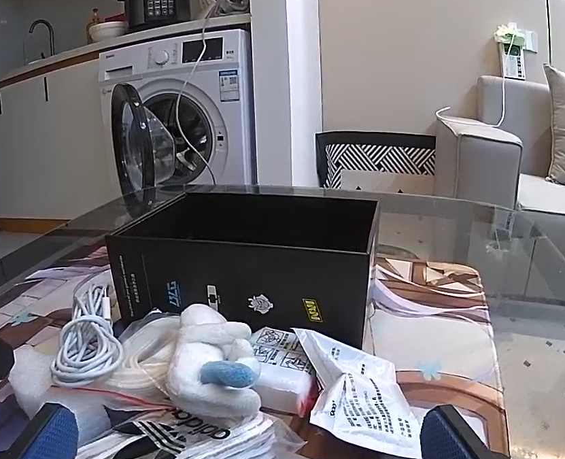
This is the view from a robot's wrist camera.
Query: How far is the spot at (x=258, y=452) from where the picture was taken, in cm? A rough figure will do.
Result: approximately 15 centimetres
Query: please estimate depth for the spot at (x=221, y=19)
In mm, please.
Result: approximately 1341 millimetres
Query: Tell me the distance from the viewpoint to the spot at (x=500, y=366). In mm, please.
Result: approximately 240 millimetres
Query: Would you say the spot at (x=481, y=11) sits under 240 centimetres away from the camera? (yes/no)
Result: yes
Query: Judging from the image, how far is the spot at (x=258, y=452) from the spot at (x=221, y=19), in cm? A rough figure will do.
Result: approximately 147 centimetres
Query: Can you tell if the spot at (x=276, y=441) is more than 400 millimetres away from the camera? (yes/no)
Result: no
